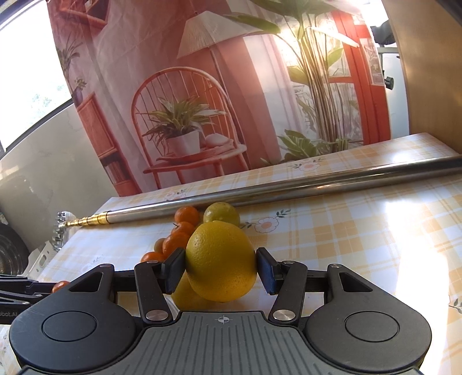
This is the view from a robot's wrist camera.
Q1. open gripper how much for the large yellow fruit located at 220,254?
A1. 4.2 cm

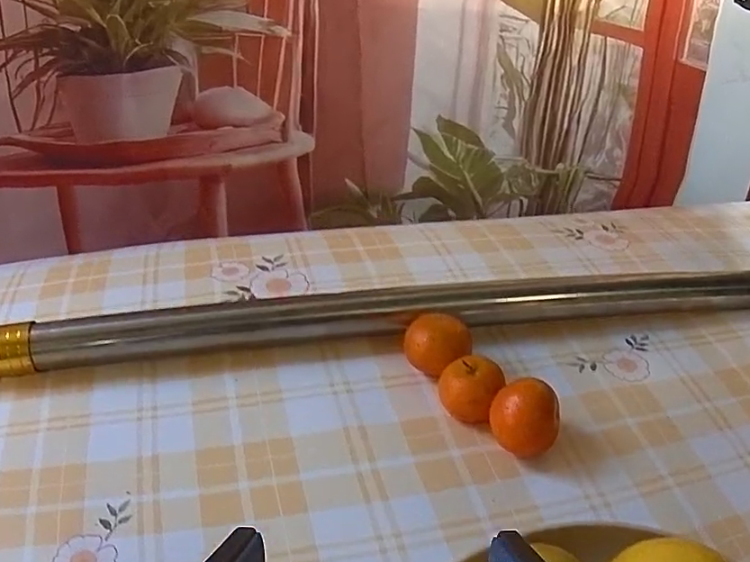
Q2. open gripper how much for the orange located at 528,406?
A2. 3.5 cm

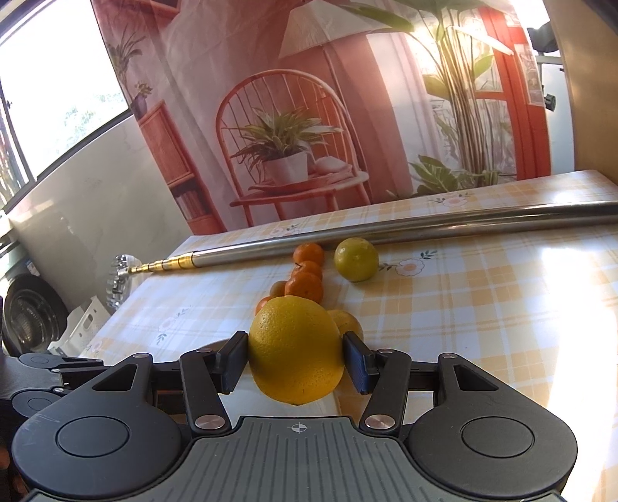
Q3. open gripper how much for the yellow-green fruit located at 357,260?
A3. 4.6 cm

